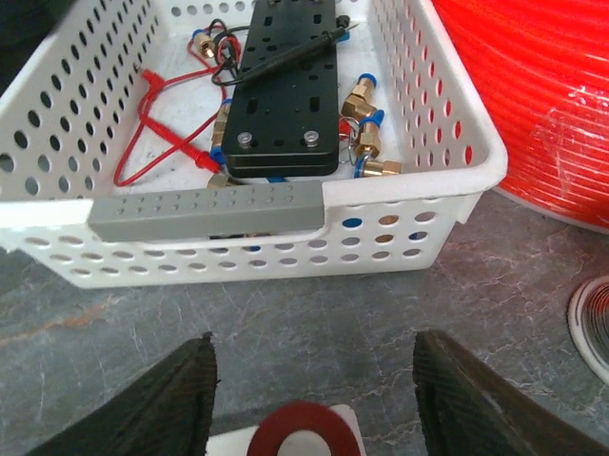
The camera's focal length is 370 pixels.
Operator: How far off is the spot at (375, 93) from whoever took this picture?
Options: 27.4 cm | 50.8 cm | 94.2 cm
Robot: 27.4 cm
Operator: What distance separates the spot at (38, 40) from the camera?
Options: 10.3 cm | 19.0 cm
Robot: 19.0 cm
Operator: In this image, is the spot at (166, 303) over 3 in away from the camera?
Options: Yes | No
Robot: Yes
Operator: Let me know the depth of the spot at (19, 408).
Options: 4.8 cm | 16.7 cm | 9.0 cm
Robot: 16.7 cm
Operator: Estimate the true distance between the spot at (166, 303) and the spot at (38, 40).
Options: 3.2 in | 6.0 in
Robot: 6.0 in
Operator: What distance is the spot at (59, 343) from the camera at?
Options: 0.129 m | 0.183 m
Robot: 0.183 m
